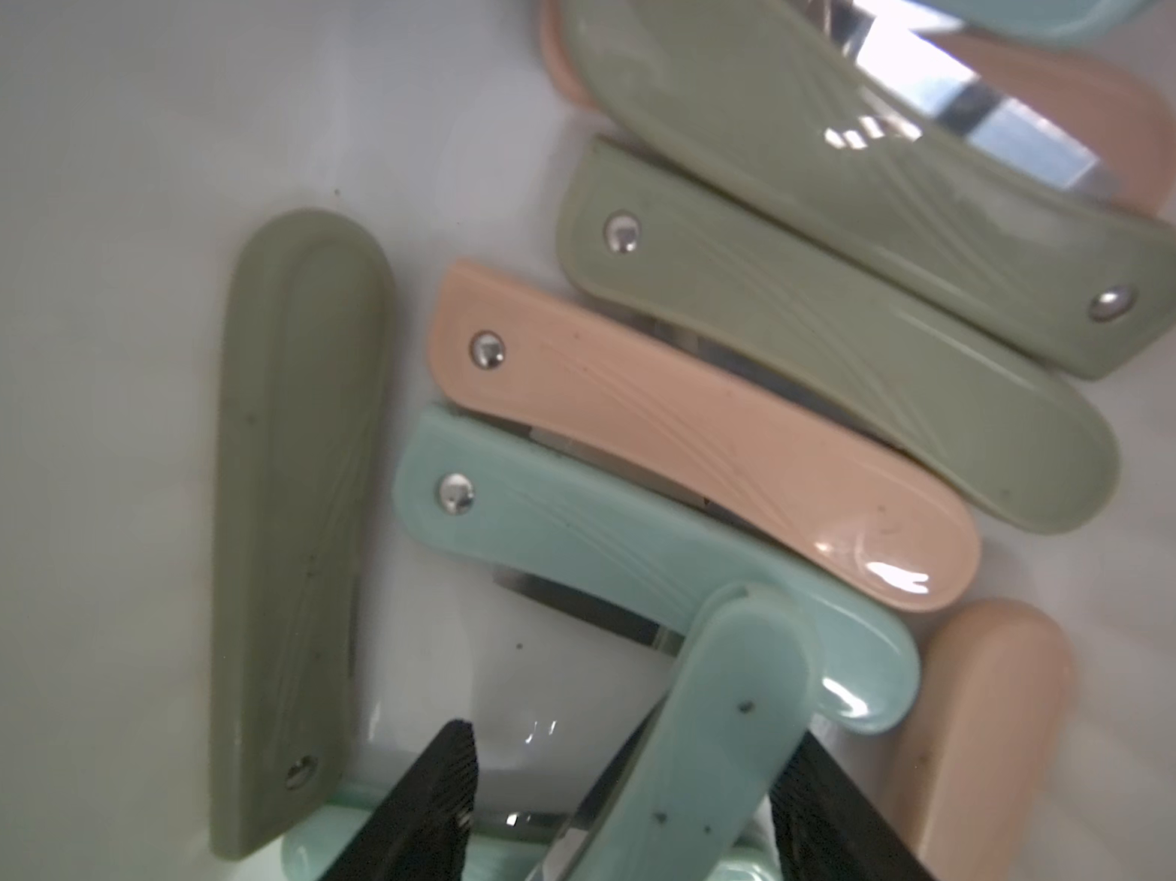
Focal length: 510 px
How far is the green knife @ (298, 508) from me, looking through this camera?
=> Approx. 3.1 in.
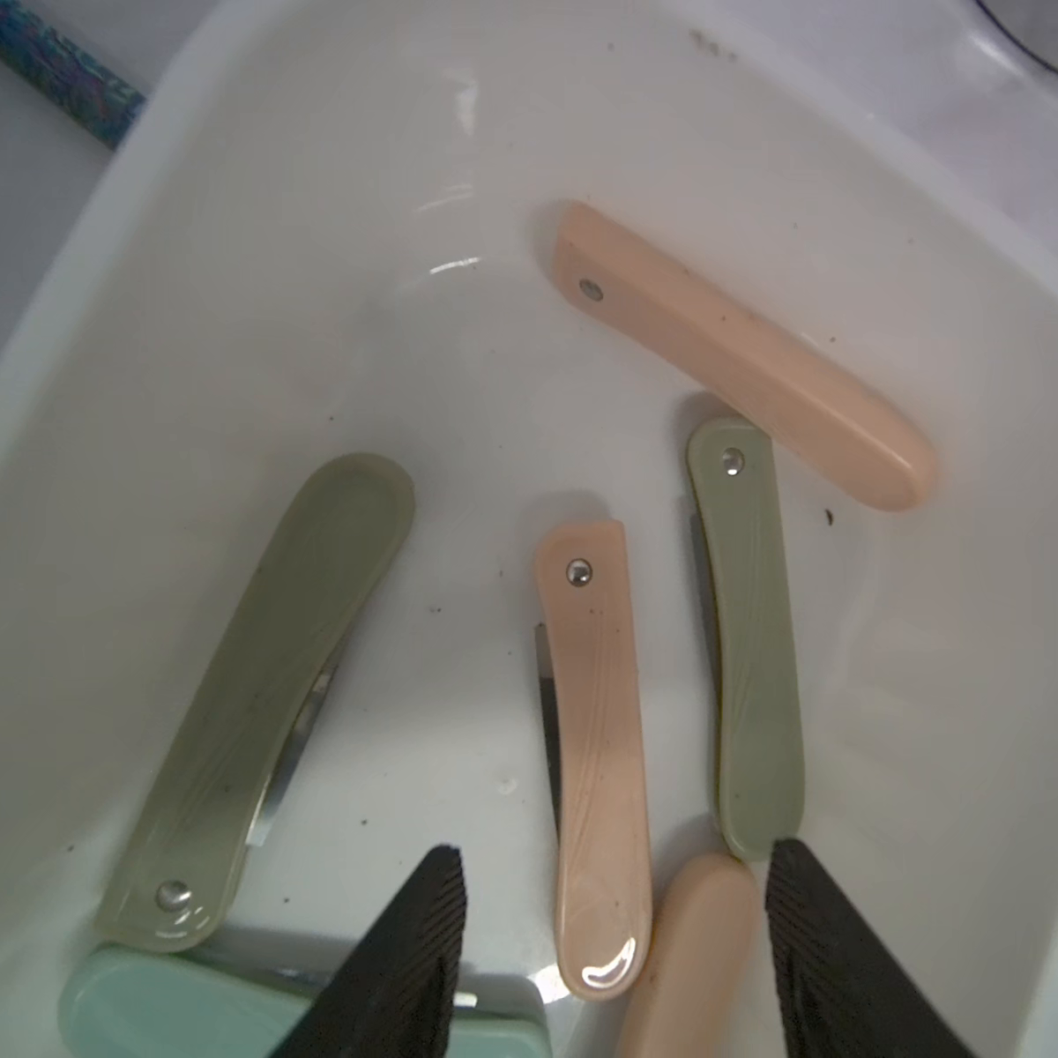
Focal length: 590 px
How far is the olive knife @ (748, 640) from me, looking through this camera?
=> Approx. 5.5 in.
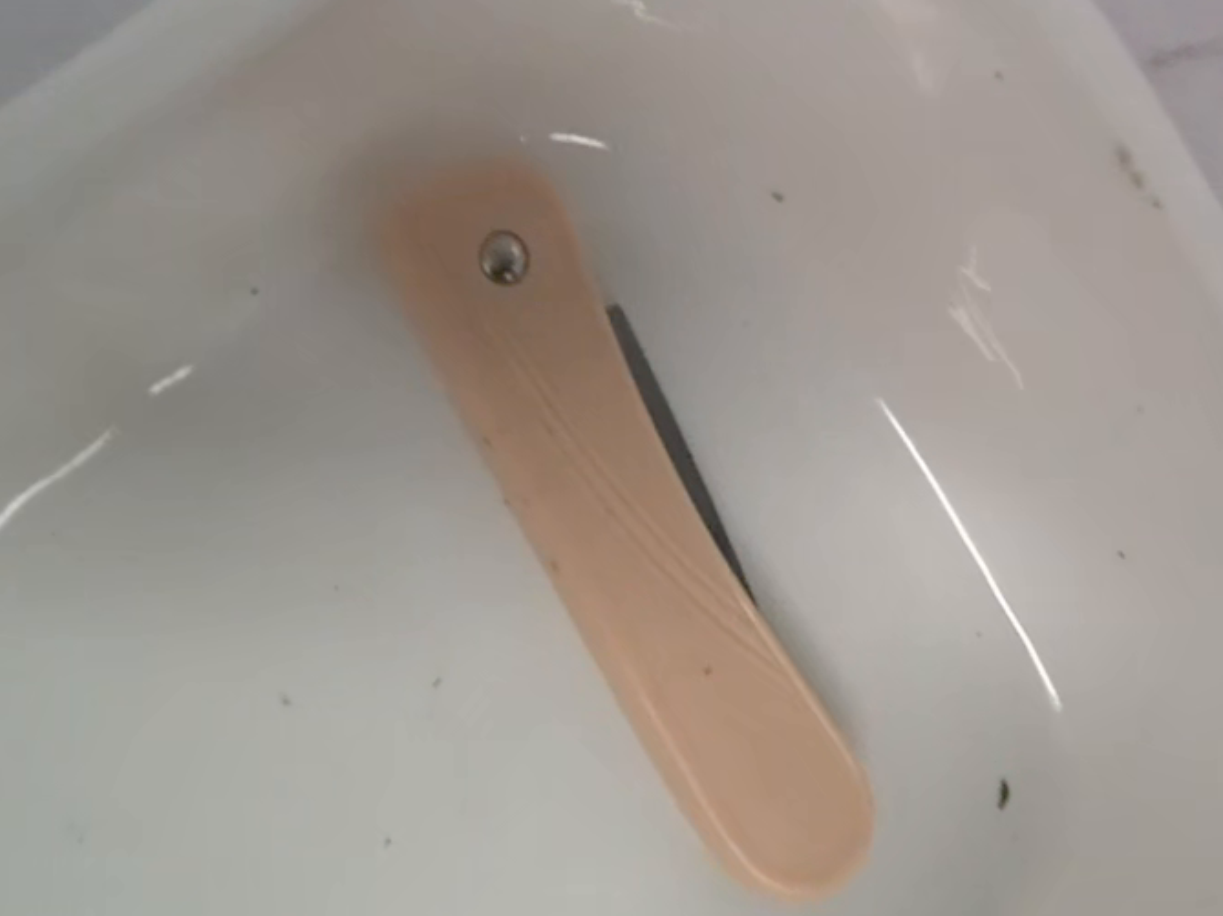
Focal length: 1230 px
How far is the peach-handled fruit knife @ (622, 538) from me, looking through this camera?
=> Approx. 6.1 in.
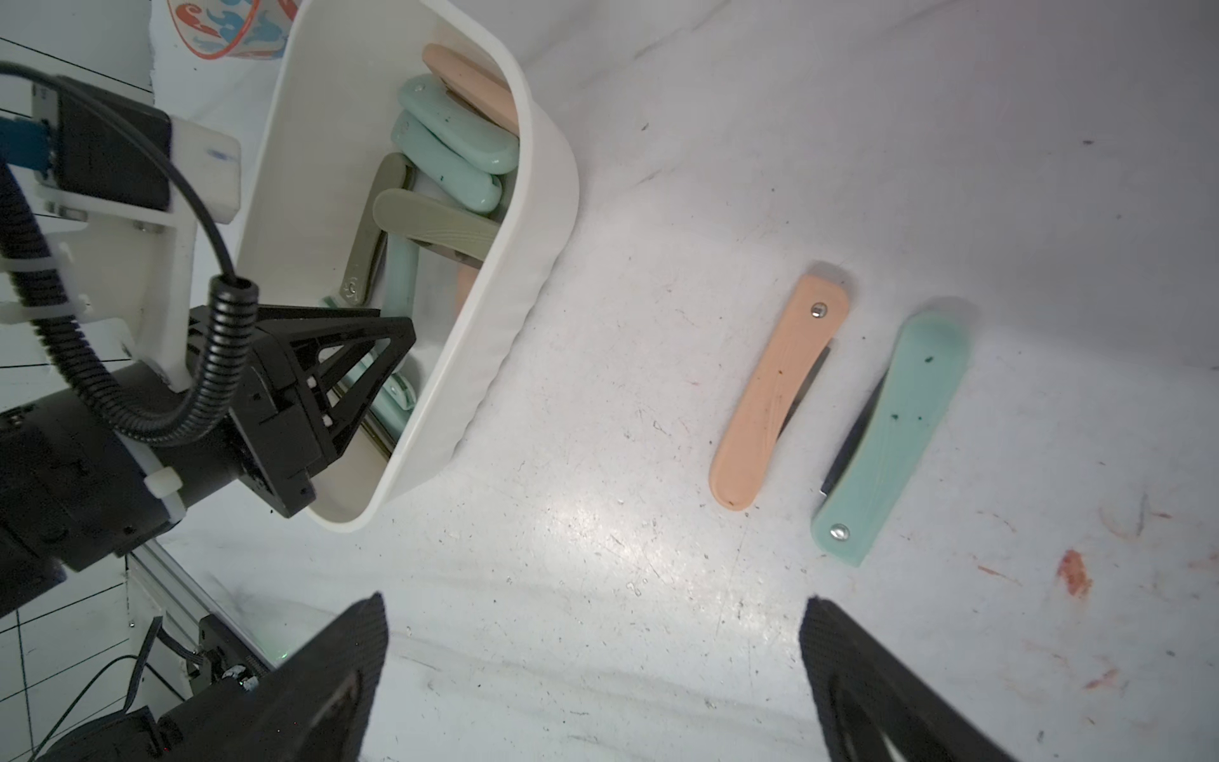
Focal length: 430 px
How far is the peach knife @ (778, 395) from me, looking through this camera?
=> Approx. 7.0 in.
